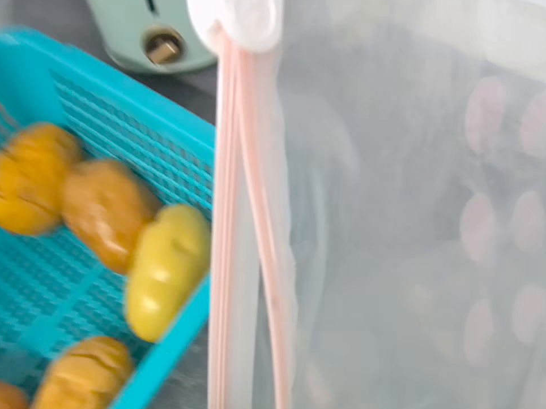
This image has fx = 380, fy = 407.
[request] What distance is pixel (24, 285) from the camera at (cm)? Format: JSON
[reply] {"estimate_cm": 31.0}
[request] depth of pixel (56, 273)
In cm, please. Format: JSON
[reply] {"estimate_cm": 31.5}
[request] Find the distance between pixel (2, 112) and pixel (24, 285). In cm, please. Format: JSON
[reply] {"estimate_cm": 13.1}
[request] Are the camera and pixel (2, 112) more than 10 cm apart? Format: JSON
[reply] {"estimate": true}
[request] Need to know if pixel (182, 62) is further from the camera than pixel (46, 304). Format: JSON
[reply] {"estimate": true}
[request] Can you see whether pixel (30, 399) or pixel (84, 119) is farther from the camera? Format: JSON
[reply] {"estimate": "pixel (84, 119)"}
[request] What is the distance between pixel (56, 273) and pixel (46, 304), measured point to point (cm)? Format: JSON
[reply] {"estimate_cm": 2.5}
